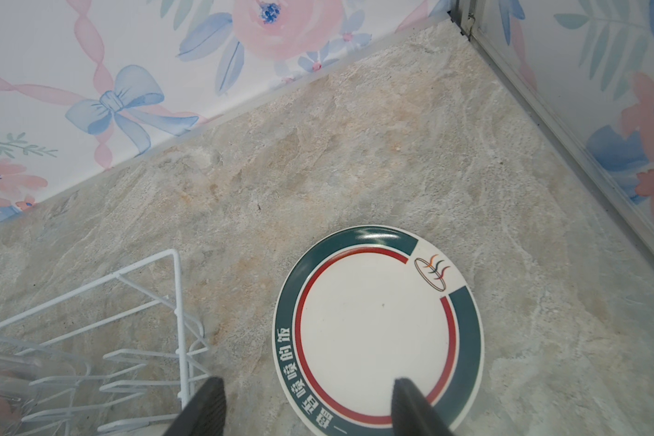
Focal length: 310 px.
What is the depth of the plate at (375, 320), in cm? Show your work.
Actual span ≈ 17.9 cm
Opposite edges: (282, 386), (470, 292)
Span in the image = √((470 − 282)² + (386 − 292)²) = 210 px
Distance from the camera = focal length × actual span / span in the image = 310 × 17.9 / 210 = 26.4 cm
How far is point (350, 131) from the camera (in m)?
0.39
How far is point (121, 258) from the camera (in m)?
0.42
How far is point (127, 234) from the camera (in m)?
0.43
